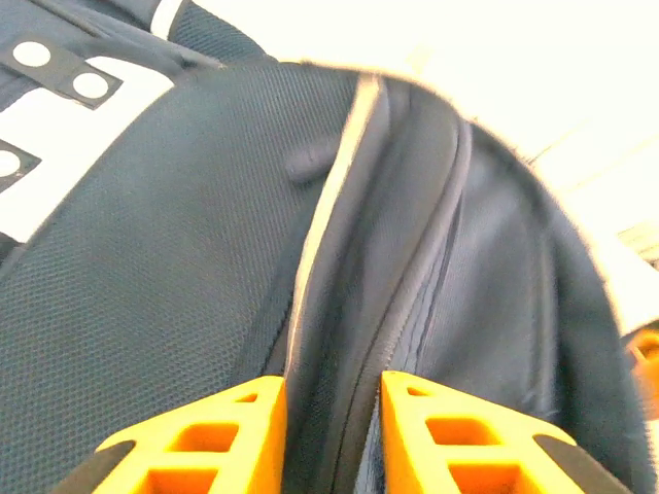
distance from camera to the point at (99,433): 0.119 meters
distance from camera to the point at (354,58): 0.466 meters
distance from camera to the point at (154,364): 0.128 meters
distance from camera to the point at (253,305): 0.139 meters
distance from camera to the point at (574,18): 0.442 meters
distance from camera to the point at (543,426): 0.066 meters
